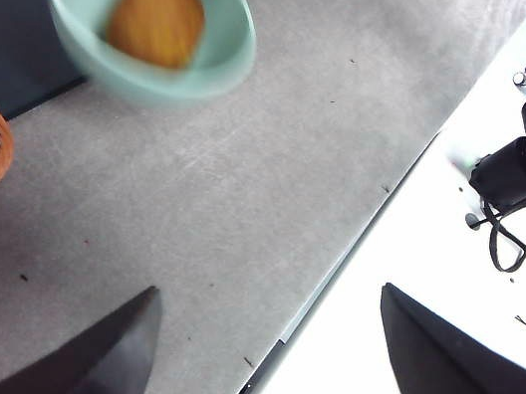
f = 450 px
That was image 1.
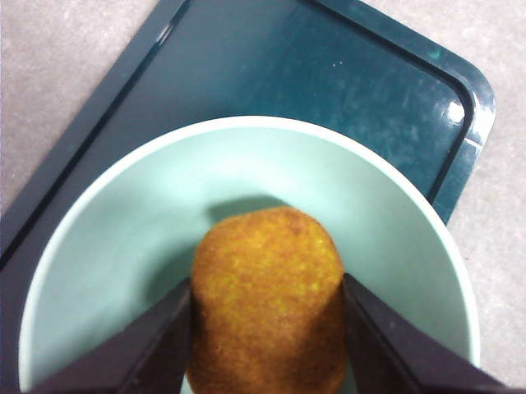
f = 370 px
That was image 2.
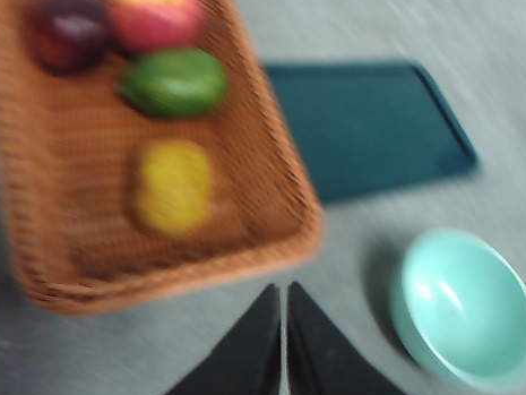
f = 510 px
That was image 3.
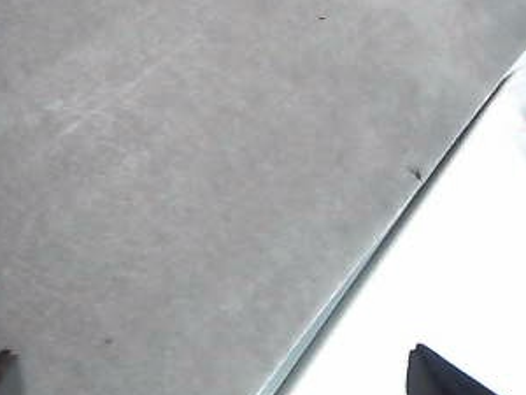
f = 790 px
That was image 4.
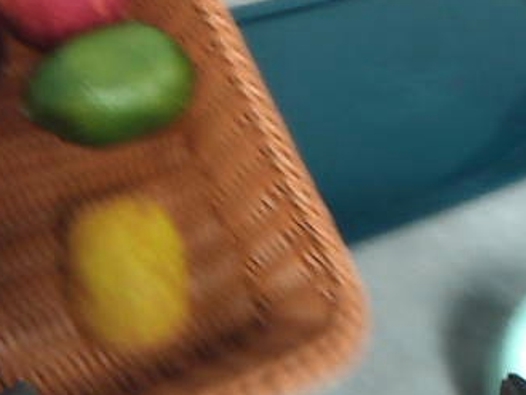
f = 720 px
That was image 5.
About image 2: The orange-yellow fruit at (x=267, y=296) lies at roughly 0.10 metres from the camera.
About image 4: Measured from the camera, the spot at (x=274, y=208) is 0.40 metres away.
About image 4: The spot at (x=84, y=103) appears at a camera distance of 0.37 metres.
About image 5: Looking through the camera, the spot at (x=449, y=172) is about 0.44 metres away.
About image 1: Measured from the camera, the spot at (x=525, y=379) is 0.08 metres away.
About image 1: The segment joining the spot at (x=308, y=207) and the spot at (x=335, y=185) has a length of 0.04 metres.
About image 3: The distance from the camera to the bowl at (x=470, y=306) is 0.45 metres.
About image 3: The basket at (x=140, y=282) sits 0.30 metres from the camera.
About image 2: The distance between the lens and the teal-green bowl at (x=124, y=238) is 0.13 metres.
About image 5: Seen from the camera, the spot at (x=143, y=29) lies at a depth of 0.36 metres.
